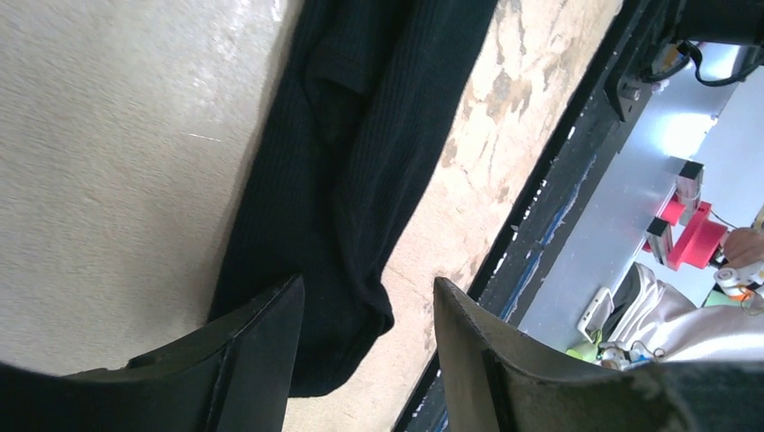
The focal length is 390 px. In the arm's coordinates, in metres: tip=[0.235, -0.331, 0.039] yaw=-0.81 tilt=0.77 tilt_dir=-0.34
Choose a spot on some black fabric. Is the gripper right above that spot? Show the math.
Black fabric: pixel (383, 56)
Spot straight below the gripper: (350, 268)
Offset right in the image: about 0.019 m
Offset up in the image: about 0.078 m
Image right, in the arm's axes = (cos(yaw), sin(yaw)) = (cos(-0.81), sin(-0.81)) = (0.689, -0.724)
Image up, in the arm's axes = (-sin(yaw), cos(yaw)) = (0.724, 0.689)
Move = offset right * image right + offset up * image up = 0.019 * (0.689, -0.724) + 0.078 * (0.724, 0.689) = (0.070, 0.040) m
Goal = tip + move = (0.235, -0.331) + (0.070, 0.040) = (0.305, -0.291) m
Distance to move = sqrt(0.070^2 + 0.040^2) = 0.081 m
Lined up (within 0.02 m)? 0.081 >= 0.02, so no
